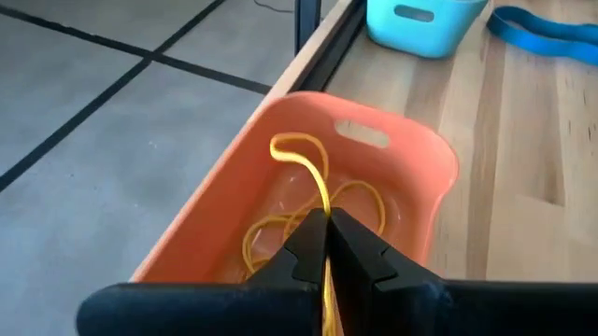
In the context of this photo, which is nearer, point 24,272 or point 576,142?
point 576,142

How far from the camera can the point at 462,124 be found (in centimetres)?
23.8

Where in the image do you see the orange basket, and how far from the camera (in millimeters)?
(425, 182), 162 millimeters

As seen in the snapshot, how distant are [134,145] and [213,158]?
377 mm

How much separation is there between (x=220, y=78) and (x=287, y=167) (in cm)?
154.3

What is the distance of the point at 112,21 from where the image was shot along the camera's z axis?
196.0cm

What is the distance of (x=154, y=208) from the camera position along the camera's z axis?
1.160 meters

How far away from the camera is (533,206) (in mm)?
195

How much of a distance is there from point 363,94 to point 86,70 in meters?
1.940

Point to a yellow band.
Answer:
(320, 181)

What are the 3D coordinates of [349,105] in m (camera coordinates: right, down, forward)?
(0.027, -0.036, 0.166)

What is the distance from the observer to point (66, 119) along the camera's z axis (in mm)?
1443

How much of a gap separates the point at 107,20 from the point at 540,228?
2.498 meters

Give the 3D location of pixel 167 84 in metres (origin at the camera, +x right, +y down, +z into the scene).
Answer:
(-0.699, -0.452, 1.581)

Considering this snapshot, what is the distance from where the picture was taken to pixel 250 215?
0.594 feet

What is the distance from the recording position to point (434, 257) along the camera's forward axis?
177 mm

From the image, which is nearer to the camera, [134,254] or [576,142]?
[576,142]

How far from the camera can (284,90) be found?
24.6 cm

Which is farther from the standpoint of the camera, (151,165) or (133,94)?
(133,94)
